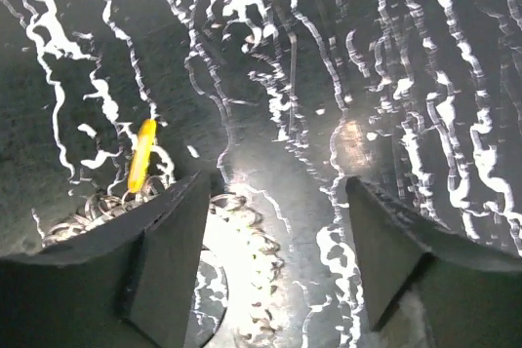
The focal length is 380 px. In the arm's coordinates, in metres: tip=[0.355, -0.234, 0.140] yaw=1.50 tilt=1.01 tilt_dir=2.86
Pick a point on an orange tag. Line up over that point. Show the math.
Orange tag: pixel (141, 154)
Where the gripper would land: (223, 178)
Error right in the image ≈ -0.055 m
Error up in the image ≈ 0.015 m
Image right, in the arm's axes = (cos(yaw), sin(yaw)) = (cos(1.50), sin(1.50)) = (0.071, 0.997)
Image up, in the arm's axes = (-sin(yaw), cos(yaw)) = (-0.997, 0.071)
Move = error right × image right + error up × image up = -0.055 × (0.071, 0.997) + 0.015 × (-0.997, 0.071) = (-0.019, -0.054) m
New position = tip + move = (0.355, -0.234) + (-0.019, -0.054) = (0.336, -0.288) m
Distance to move = √((-0.019)² + (-0.054)²) = 0.057 m
Lined up before moving (within 0.02 m)? 0.057 ≥ 0.02, so no
